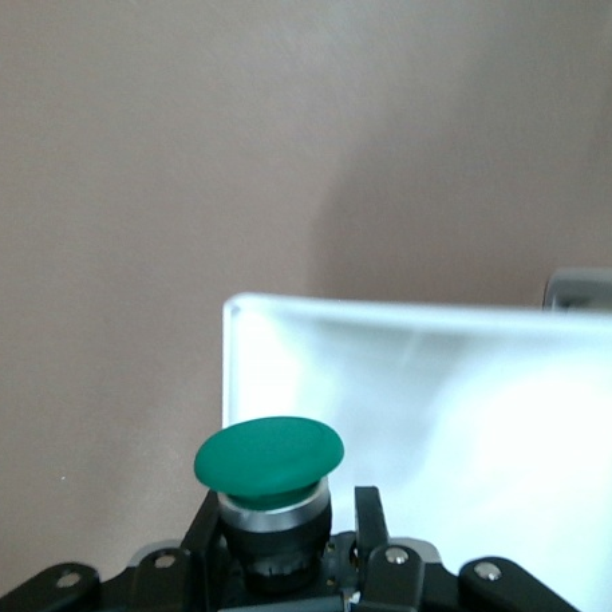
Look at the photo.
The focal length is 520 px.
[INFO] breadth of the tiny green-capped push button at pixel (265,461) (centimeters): 4
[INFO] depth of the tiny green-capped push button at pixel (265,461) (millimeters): 126
